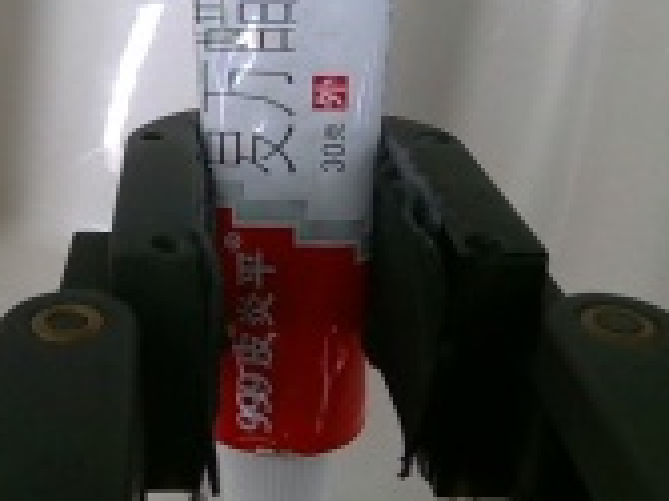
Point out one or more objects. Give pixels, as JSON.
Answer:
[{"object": "tube", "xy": [294, 278]}]

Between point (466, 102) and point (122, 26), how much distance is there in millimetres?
87

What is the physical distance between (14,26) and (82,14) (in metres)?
0.02

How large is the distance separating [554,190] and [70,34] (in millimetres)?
126

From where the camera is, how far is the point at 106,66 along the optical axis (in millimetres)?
214

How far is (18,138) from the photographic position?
0.717 ft

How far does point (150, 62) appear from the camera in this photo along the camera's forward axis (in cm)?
21.3

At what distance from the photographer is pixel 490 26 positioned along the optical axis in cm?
21.0

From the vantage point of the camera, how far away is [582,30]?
8.27 inches

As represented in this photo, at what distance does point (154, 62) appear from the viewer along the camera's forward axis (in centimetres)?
21.3

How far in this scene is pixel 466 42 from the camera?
0.21 metres

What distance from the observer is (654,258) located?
22.4 cm

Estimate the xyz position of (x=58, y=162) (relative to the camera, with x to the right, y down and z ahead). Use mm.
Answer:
(-73, -23, 220)

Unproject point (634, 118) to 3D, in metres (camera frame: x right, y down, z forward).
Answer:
(0.069, -0.032, 0.215)
